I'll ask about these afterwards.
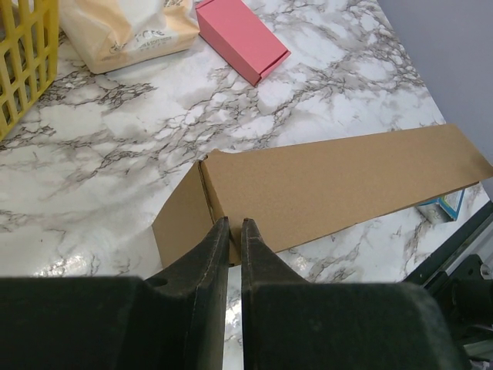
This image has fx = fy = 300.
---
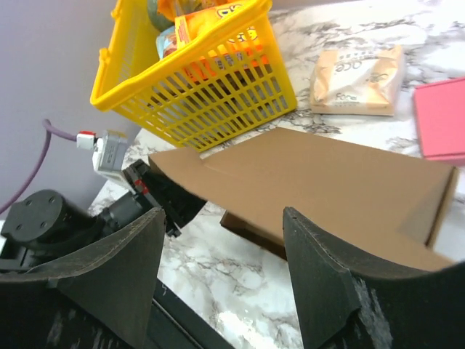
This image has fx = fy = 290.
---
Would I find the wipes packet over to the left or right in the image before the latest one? left
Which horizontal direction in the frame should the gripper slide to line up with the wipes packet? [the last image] right
